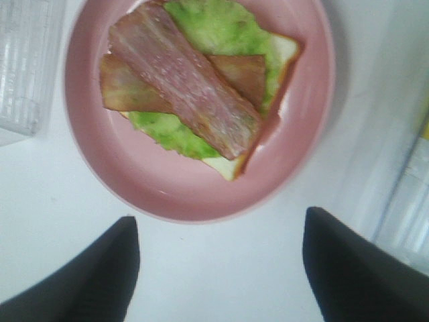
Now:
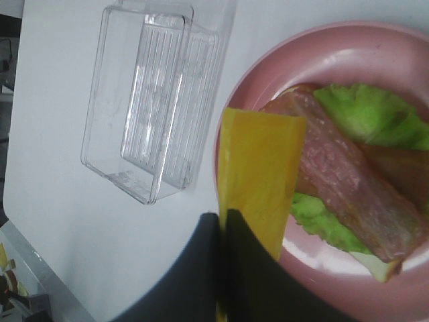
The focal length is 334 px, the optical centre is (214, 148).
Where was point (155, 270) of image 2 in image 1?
[6, 230]
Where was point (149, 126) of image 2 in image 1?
out of view
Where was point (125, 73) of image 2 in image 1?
out of view
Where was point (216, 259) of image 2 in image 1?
on the gripper
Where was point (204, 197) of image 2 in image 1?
[58, 139]
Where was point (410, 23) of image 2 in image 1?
out of view
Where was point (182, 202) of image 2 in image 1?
[33, 148]
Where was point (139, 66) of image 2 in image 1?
out of view
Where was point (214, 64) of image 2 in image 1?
out of view
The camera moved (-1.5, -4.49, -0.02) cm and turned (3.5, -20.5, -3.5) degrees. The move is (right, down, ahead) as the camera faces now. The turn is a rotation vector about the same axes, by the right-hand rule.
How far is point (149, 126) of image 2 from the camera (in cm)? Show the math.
In image 1: out of view, so can't triangulate
Depth ≈ 40.4 cm
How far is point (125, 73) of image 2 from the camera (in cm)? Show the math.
In image 1: out of view, so can't triangulate
Depth ≈ 43.0 cm
